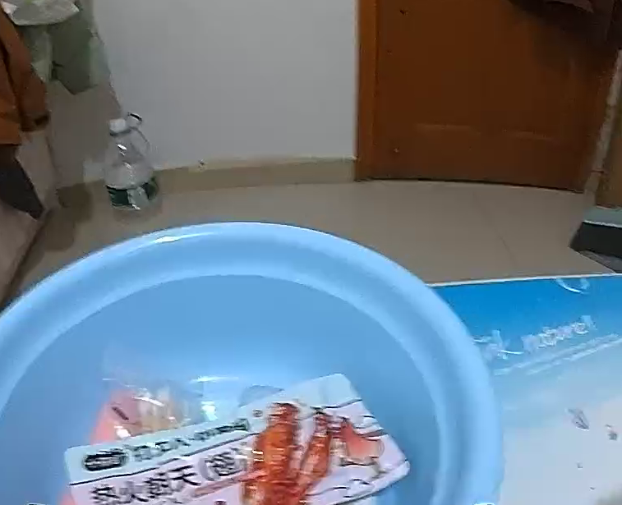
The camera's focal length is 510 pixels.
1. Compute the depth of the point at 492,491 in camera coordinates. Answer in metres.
Roughly 0.160 metres from the viewpoint.
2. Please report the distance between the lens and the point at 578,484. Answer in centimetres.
The depth is 26.1 centimetres.
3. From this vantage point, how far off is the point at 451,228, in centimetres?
That's 151.9 centimetres.
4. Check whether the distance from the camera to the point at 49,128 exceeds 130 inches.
no
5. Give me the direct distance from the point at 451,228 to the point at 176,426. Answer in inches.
Straight line: 54.4 inches.
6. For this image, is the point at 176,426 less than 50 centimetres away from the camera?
yes
